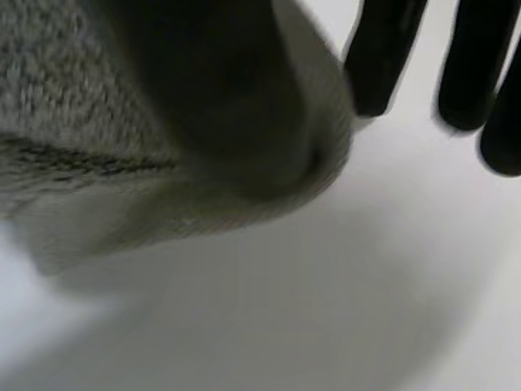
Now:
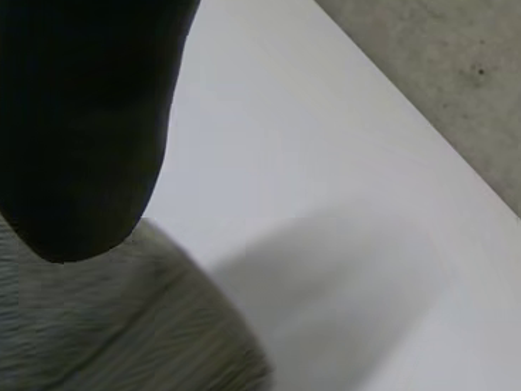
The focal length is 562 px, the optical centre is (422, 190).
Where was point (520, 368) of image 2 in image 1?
out of view
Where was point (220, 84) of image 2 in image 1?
out of view
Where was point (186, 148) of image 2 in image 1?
out of view
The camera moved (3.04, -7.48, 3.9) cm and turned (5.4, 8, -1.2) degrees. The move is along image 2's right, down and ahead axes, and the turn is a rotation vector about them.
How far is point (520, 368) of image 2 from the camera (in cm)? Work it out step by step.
In image 1: out of view, so can't triangulate
Depth ≈ 40.8 cm
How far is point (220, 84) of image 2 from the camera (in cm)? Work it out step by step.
In image 1: out of view, so can't triangulate
Depth ≈ 39.4 cm
